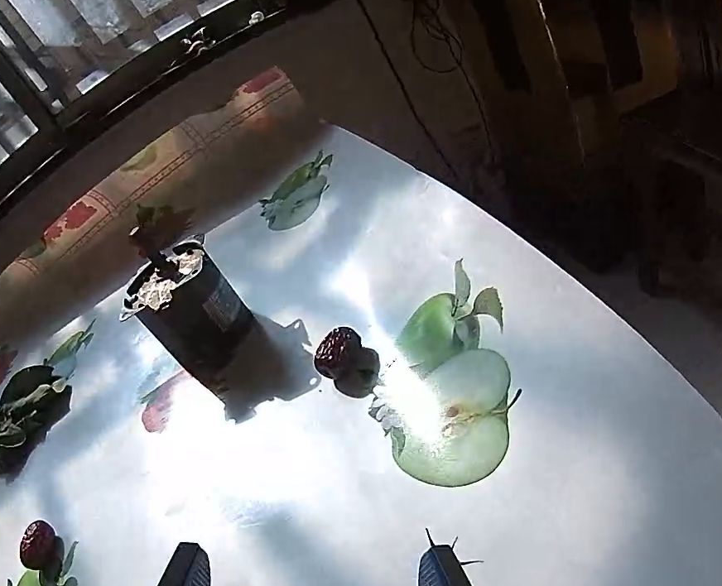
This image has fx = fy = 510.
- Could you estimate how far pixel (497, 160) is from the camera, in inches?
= 57
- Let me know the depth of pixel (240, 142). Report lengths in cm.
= 51
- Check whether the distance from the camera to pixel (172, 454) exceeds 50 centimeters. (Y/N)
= N
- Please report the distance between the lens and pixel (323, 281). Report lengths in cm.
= 31
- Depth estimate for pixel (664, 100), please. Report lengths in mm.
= 910
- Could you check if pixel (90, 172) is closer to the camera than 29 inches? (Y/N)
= N
